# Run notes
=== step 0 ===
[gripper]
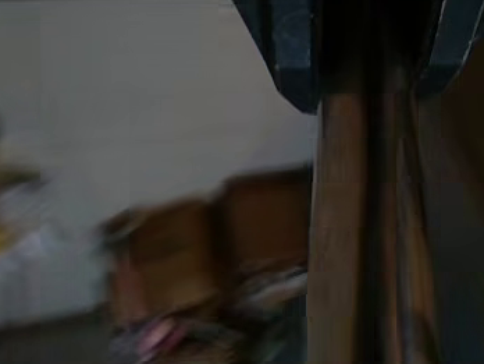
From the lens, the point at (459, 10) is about 70 mm away.
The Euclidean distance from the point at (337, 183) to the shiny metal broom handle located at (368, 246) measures 9 mm.
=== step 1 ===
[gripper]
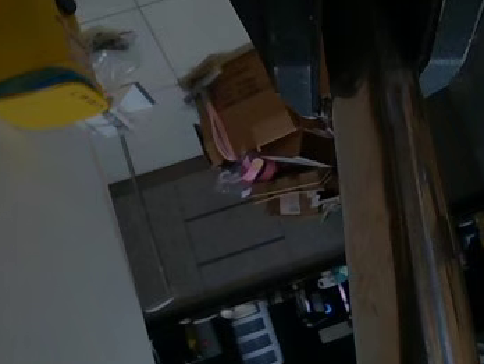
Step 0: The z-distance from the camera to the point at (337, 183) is 72 mm.
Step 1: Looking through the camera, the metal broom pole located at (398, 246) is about 76 mm away.
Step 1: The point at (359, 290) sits 81 mm from the camera.
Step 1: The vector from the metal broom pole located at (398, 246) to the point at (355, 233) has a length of 7 mm.
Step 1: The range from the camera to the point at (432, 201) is 77 mm.
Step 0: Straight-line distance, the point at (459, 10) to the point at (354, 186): 27 mm.
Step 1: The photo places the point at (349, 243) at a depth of 82 mm.
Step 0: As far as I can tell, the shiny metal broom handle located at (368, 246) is 68 mm from the camera.
